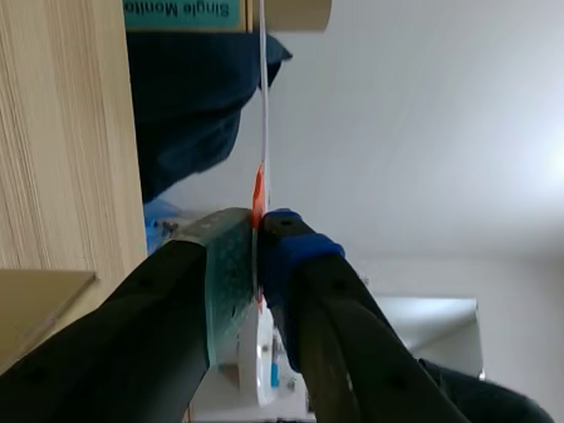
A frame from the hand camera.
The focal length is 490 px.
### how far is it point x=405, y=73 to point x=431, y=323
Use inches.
About 73.5 in apart.

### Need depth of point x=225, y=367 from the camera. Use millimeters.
2466 mm, roughly.

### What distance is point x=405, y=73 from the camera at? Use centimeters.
About 129.3 cm.

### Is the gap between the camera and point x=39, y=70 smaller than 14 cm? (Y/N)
N

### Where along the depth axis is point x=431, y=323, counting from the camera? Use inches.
Around 109.1 in.

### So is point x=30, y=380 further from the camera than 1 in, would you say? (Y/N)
Y

